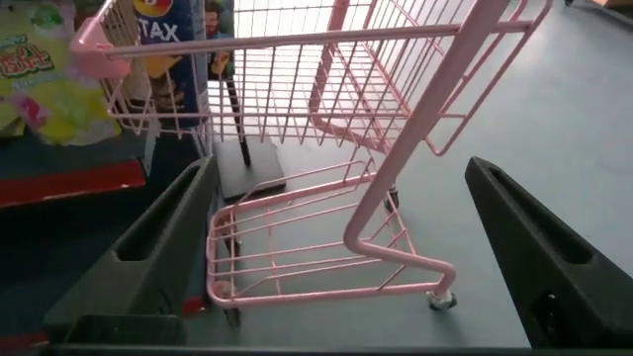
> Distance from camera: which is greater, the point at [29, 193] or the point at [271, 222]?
the point at [271, 222]
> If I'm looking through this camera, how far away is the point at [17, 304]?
742 mm
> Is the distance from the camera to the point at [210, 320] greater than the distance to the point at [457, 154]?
no
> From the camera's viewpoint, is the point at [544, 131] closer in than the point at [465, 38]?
no
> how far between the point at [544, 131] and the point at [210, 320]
1494 mm
